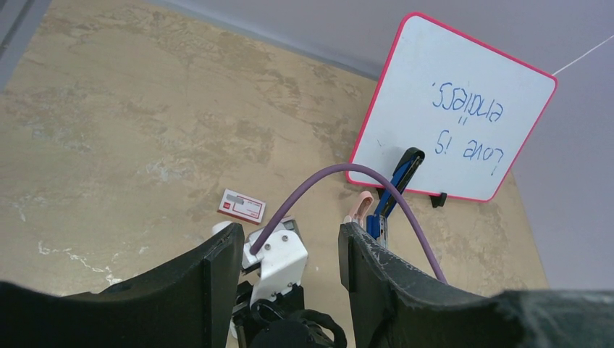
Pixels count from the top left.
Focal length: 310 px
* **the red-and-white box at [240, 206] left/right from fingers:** left 10.4 cm
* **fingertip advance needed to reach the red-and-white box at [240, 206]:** 21.3 cm
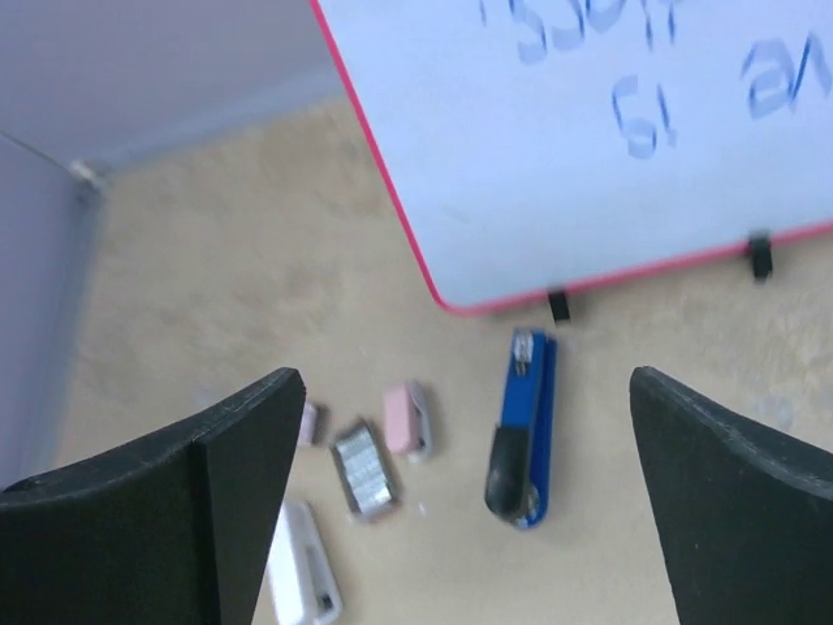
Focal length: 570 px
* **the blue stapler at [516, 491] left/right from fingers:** right 3.2 cm
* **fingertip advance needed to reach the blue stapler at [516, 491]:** 7.1 cm
